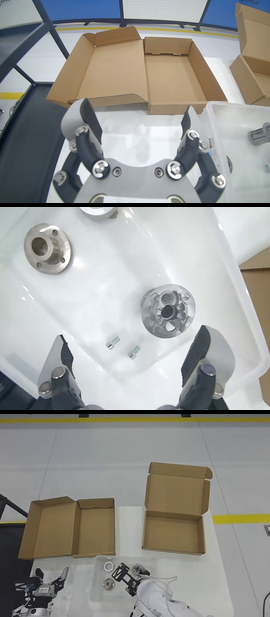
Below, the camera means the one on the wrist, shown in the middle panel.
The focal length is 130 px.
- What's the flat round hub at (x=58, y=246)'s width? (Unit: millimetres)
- 54 mm
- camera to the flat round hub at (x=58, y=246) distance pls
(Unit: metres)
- 0.158 m
